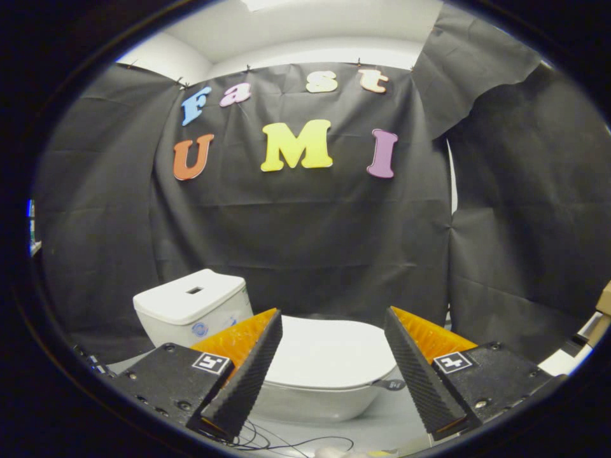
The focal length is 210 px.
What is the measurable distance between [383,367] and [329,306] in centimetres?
79.9

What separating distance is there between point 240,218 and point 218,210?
0.166 m

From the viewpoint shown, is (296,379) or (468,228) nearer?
(296,379)

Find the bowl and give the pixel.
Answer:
(317, 401)

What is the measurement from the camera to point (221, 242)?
1181mm

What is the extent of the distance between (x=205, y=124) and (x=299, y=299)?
4.735ft

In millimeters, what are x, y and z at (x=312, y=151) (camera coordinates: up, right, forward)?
(476, 27, 1021)

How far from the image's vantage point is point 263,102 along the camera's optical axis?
104.2 cm

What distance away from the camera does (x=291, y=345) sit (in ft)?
1.617

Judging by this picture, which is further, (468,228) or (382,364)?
(468,228)

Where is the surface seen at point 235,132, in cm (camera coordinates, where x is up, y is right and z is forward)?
(67.8, -46.0, 108.6)

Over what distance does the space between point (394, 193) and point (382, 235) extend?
272 millimetres

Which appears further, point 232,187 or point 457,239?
point 232,187

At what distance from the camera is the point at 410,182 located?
95.0 cm

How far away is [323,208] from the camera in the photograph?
1066 millimetres

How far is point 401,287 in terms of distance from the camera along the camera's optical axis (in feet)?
3.356

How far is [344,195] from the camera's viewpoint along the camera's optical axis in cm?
103.5

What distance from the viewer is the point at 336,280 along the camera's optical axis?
111.2 cm
